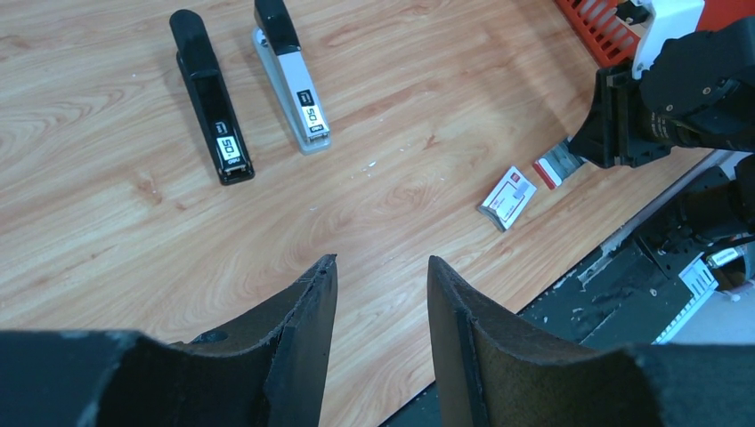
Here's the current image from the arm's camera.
> Teleop here, how wide is the open red-edged cardboard tray at <556, 165> so I can set the jaws, in millimetres? A rough figure will do. Digits only.
39
> What distance is there between the open red-edged cardboard tray at <556, 165> and the small red-and-white box sleeve at <507, 197>, in millimetres? A rough figure will do. Digits only.
94
